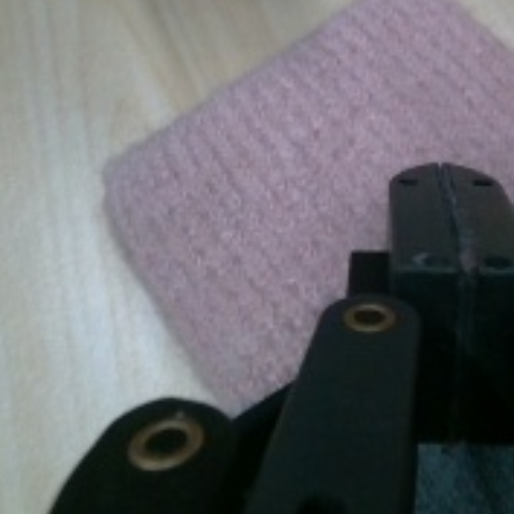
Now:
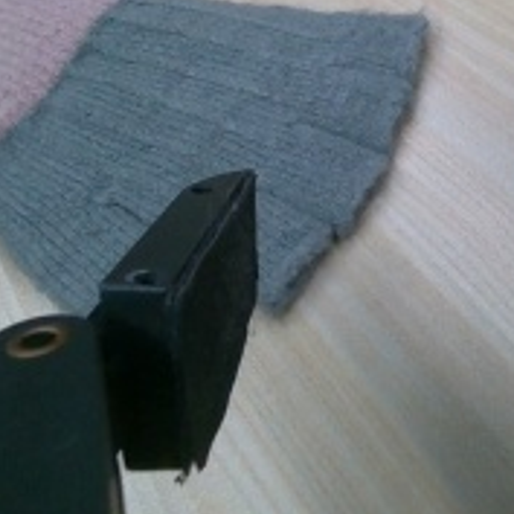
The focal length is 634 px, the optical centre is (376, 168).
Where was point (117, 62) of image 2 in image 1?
hidden
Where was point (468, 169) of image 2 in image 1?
out of view
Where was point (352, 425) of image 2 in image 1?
out of view
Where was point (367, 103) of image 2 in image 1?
out of view
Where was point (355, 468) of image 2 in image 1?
out of view
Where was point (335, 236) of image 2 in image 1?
out of view
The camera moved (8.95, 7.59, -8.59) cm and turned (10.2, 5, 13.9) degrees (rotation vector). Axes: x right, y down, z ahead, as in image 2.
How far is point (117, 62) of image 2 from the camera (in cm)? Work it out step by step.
In image 1: hidden, so can't triangulate
Estimated depth ≈ 19.6 cm
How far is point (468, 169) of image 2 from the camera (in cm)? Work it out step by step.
In image 1: out of view, so can't triangulate
Estimated depth ≈ 16.4 cm
